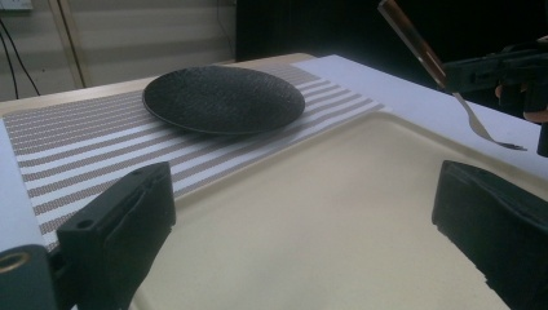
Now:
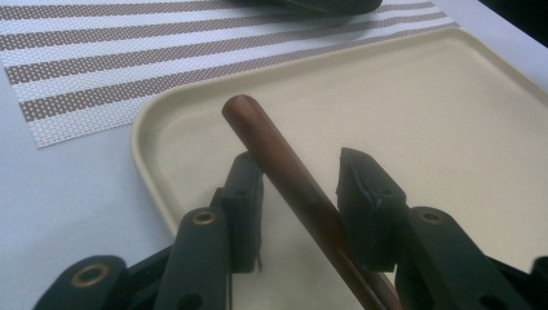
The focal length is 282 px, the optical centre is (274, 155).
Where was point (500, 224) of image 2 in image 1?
[414, 262]
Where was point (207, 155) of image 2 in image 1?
[165, 256]
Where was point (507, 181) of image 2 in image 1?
[423, 225]
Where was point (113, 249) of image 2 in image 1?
out of view
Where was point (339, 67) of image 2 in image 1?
[271, 168]
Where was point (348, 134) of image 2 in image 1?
[276, 218]
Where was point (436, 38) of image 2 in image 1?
[358, 122]
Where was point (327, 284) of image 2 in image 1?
out of view
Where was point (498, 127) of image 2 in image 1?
[416, 181]
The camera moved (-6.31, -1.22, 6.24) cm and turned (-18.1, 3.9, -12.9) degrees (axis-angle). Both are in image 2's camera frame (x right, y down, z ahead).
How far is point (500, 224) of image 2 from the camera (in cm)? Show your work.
In image 1: (414, 262)
Lens distortion: small
With the camera's turn undone = (414, 262) rotated by (18.1, -3.9, 12.9) degrees = (366, 190)
Parallax in x = 366 − 500 = -134 px
Pixels from centre = 366 − 274 = 92 px
Depth = (focal length × move right − pixels from centre × move ahead) ÷ parallax = (282 × (-6.31) − 92 × 6.24) ÷ (-134) = (-1779.42 − 574.08) ÷ (-134) = -2353.5 ÷ (-134) = 17.6 cm
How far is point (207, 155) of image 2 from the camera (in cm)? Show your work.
In image 1: (165, 256)
Lens distortion: small
With the camera's turn undone = (165, 256) rotated by (18.1, -3.9, 12.9) degrees = (138, 137)
Parallax in x = 138 − 207 = -69 px
Pixels from centre = 138 − 274 = -136 px
Depth = (focal length × move right − pixels from centre × move ahead) ÷ parallax = (282 × (-6.31) − (-136) × 6.24) ÷ (-69) = (-1779.42 − (-848.64)) ÷ (-69) = -930.78 ÷ (-69) = 13.5 cm
